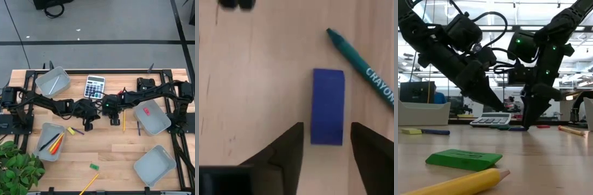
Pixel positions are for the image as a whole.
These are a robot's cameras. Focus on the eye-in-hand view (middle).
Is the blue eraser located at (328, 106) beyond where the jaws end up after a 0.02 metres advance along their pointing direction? no
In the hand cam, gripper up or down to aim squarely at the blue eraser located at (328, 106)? up
